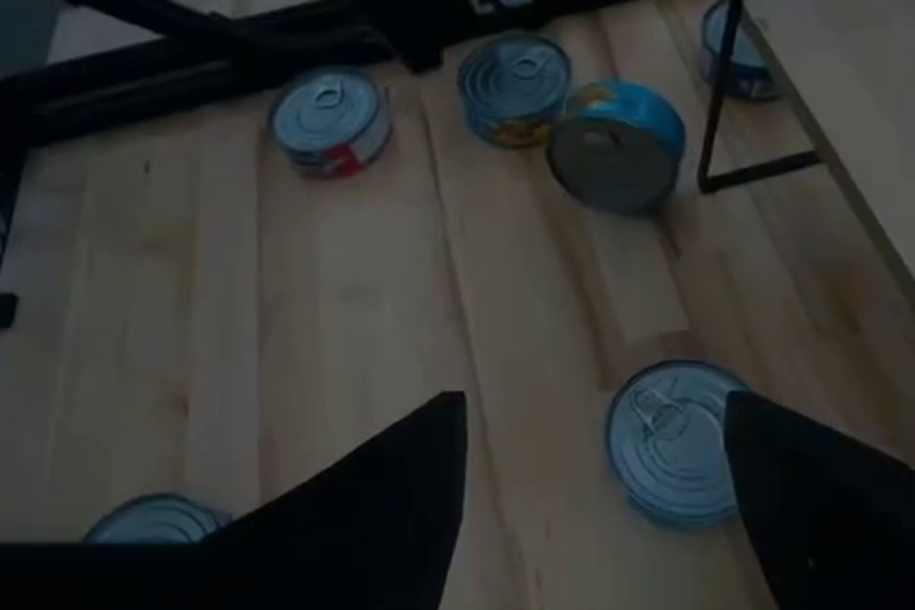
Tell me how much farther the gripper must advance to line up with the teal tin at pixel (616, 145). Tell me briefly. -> 29.8 centimetres more.
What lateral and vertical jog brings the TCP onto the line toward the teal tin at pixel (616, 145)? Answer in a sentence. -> Shift 3.8 centimetres to the right and 1.7 centimetres up.
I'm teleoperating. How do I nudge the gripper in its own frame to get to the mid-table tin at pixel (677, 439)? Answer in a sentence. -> Measured from the fingertips in the tool frame, the mid-table tin at pixel (677, 439) lies 6.2 centimetres to the right, 11.9 centimetres down and 18.1 centimetres forward.
